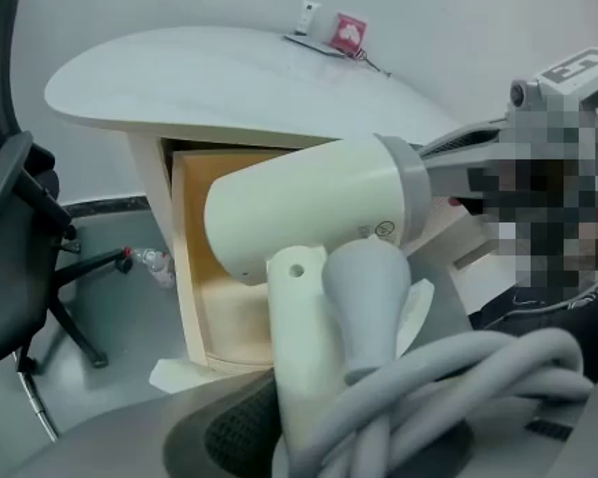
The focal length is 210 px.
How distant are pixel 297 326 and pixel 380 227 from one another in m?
0.069

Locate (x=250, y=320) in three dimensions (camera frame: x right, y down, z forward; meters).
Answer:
(-0.068, 0.111, 0.268)

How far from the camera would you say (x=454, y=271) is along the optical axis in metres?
1.414

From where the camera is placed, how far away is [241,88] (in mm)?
162

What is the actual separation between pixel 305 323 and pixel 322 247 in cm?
4.1

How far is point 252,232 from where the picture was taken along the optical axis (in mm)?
112

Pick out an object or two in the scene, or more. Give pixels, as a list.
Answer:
- grey cord (422, 401)

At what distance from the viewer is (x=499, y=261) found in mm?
1526

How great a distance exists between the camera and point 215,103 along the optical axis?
135 millimetres

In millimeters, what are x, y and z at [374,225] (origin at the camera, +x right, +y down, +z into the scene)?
(41, -8, 110)

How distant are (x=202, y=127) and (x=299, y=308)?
12.0 centimetres

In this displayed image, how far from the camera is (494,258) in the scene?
5.020ft

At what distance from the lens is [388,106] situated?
288 mm

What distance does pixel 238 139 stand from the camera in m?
0.129

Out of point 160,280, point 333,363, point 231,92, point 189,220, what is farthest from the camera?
point 160,280

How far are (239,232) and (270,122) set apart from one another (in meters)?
0.080

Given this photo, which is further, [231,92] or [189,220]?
[189,220]

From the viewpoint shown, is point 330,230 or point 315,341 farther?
point 330,230
